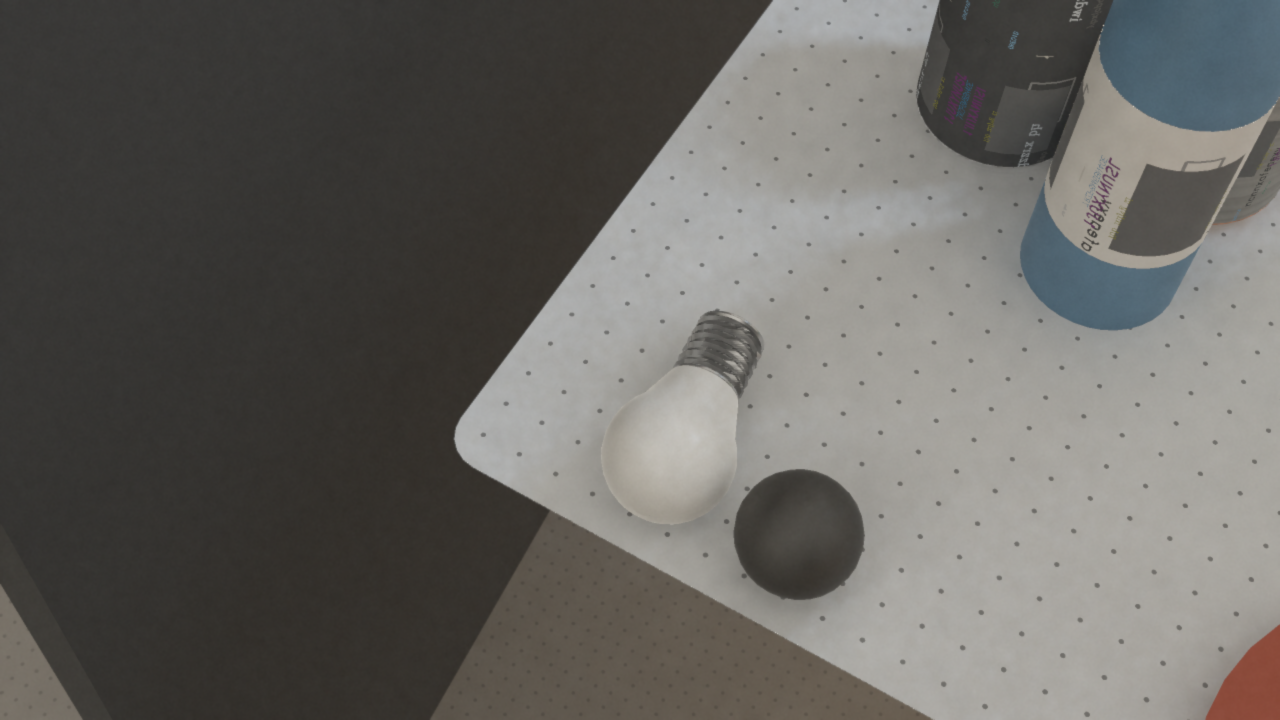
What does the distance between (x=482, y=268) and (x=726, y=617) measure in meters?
0.432

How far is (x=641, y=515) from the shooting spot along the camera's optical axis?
0.592 metres

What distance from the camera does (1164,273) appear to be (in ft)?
2.083

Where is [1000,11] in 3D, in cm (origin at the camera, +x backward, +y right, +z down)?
(-63.1, 12.7, -12.3)

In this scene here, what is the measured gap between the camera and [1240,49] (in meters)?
0.539

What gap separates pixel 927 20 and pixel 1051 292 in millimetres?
145

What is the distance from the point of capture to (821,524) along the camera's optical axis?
0.568 metres

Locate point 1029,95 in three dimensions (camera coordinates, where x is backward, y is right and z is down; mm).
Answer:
(-660, 143, -97)

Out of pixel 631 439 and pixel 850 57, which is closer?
pixel 631 439

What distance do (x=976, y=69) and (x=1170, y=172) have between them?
10.1cm

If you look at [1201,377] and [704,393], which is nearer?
[704,393]

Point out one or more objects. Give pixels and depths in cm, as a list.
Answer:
- bulb (684, 426): 58.1 cm

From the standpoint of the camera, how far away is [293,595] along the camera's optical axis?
0.846 m

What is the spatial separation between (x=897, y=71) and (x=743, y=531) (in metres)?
0.237

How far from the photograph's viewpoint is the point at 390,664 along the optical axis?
1.057 meters

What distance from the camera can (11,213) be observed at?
19.57 inches

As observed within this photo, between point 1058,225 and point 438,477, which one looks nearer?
point 1058,225

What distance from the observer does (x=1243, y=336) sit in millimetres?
664
